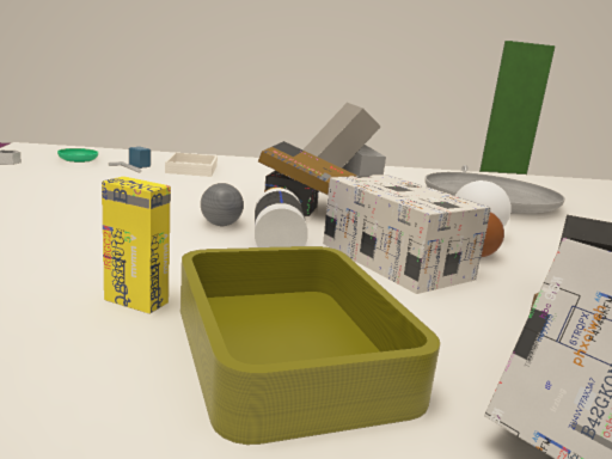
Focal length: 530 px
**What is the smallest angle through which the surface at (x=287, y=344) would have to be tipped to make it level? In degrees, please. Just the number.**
0

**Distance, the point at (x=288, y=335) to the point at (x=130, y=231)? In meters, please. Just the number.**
0.11

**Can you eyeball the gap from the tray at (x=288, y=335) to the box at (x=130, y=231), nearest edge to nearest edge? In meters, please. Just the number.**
0.01

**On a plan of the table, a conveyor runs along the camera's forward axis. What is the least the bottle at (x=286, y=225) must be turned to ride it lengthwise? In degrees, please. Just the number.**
7

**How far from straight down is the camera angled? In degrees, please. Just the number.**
73

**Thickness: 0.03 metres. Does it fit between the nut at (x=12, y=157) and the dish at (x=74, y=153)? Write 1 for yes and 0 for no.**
1

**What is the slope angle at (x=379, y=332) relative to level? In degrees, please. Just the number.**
90

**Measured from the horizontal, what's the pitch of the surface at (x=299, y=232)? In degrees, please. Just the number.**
90

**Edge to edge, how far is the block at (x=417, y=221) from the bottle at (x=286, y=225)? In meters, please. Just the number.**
0.02

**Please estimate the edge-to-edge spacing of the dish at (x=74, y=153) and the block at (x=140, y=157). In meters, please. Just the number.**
0.04

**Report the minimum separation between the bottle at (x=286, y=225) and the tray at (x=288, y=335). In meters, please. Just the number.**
0.06

